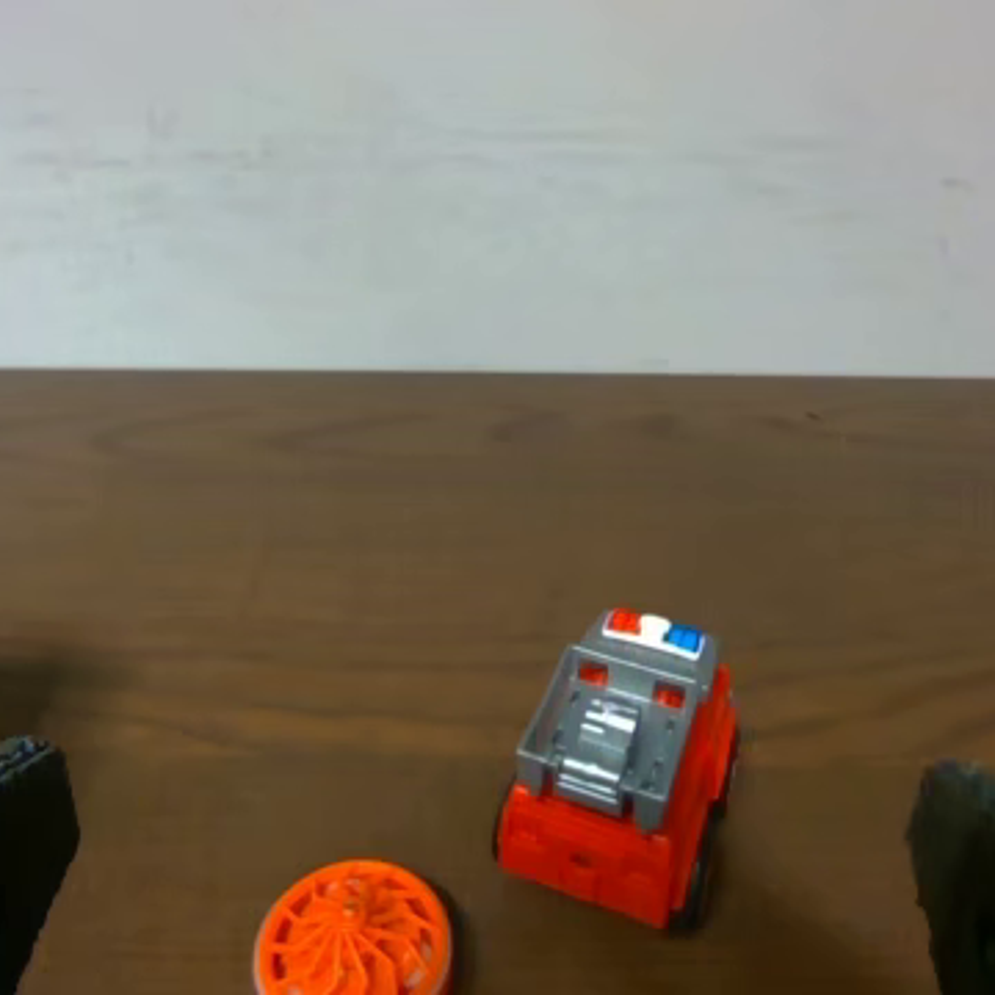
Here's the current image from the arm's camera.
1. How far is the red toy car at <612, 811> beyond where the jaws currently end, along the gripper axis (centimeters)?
Roughly 10.3 centimeters.
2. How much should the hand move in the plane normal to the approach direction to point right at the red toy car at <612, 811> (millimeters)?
Right 32 millimeters and down 98 millimeters.
